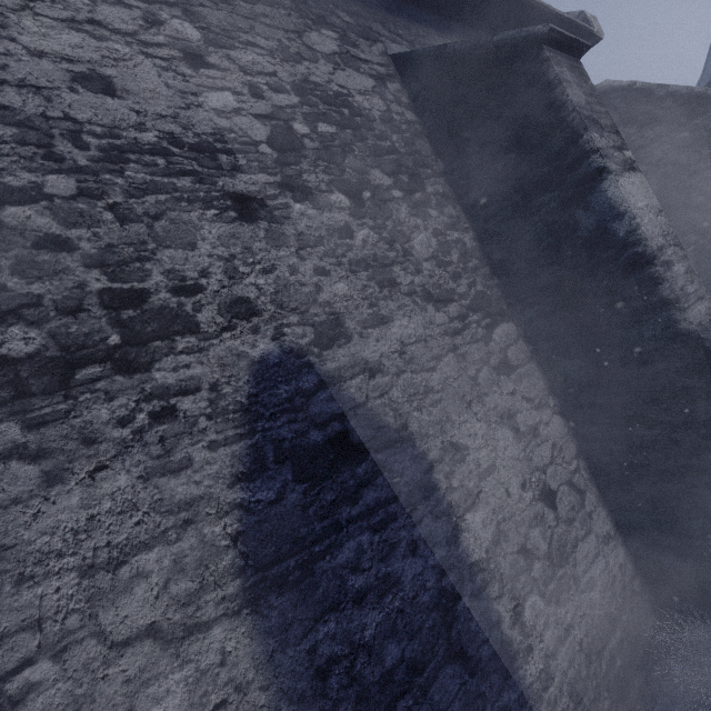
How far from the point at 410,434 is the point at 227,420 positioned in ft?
3.74

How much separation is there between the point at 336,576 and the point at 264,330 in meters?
1.36

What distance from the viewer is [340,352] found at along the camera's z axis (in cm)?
224

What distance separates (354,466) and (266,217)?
64.9 inches

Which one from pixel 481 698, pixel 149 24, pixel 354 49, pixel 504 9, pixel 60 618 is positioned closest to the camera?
pixel 60 618

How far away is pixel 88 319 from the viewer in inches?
64.7

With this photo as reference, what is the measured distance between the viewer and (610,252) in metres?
2.58

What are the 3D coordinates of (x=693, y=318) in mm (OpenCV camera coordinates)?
(2234, -246, 2348)

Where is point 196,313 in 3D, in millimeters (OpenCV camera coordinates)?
(-846, -221, 1886)

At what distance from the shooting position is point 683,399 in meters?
2.47

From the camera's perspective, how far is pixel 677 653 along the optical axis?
2.89 m

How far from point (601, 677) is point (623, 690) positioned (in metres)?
0.26

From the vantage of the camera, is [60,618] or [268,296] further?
[268,296]

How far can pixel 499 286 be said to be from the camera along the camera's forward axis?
328 cm

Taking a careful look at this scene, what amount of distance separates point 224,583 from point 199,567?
0.45 feet

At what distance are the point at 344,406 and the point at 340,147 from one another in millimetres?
2076

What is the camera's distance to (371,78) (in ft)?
10.9

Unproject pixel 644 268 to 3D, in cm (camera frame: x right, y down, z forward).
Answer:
(199, -60, 244)

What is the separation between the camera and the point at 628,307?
258 cm

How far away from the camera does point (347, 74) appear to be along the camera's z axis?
3.15 m

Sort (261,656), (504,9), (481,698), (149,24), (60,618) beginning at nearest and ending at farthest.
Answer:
(60,618) → (261,656) → (481,698) → (149,24) → (504,9)

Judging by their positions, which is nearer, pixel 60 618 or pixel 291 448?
pixel 60 618
